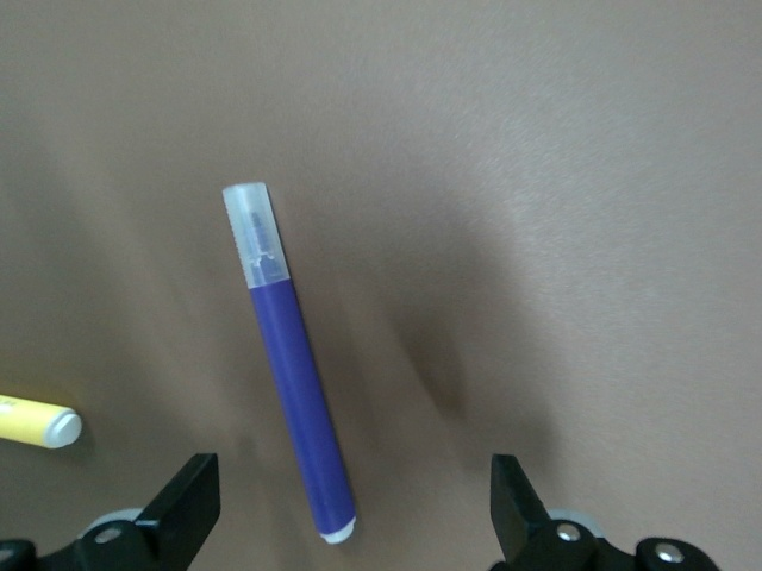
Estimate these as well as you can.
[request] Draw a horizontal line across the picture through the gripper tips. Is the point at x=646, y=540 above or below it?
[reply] below
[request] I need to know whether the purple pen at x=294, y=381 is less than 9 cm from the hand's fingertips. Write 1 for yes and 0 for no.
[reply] 1
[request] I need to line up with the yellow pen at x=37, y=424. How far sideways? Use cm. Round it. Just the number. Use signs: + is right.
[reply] -13
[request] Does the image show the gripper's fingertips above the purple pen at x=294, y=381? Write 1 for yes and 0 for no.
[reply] 0
